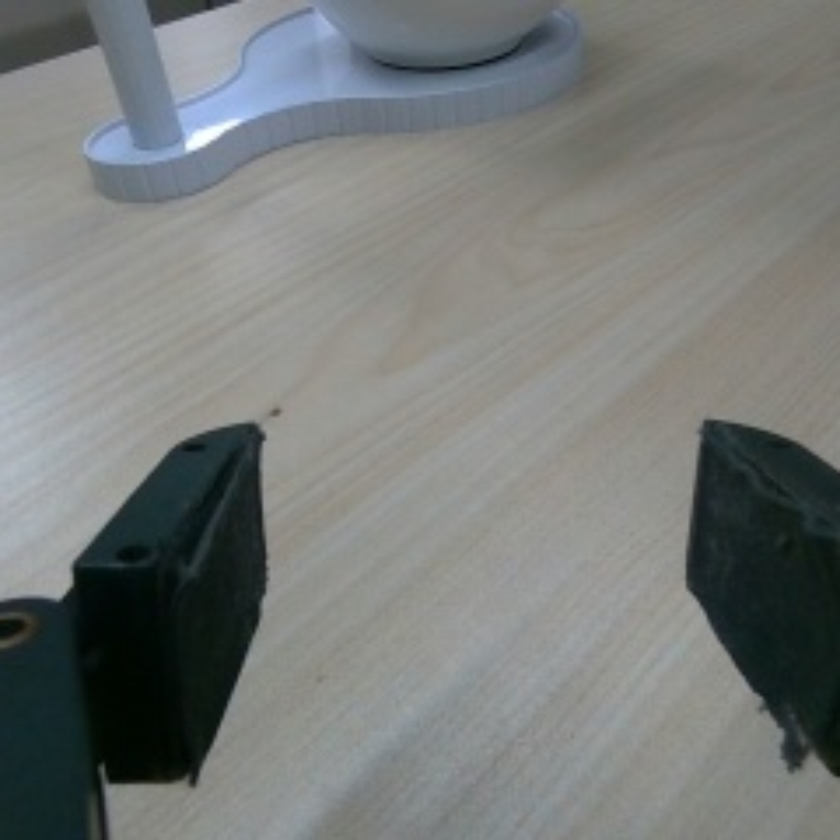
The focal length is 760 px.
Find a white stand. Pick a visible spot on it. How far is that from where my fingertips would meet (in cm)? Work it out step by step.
Where the fingertips would meet: pixel (485, 470), depth ~ 11.4 cm
White stand: pixel (309, 92), depth ~ 32.0 cm
Ahead = object depth - fingertip depth = 32.0 - 11.4 = 20.6 cm
Right of the fingertips ~ -5.6 cm
Down from the fingertips ~ -14.6 cm
Distance = sqrt(ahead**2 + right**2 + down**2) = sqrt(20.6**2 + (-5.6)**2 + (-14.6)**2) = 25.9 cm
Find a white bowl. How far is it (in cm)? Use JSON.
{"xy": [418, 43], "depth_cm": 31.4}
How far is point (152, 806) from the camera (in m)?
0.125
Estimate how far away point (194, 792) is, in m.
0.128
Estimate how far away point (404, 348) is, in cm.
21.4
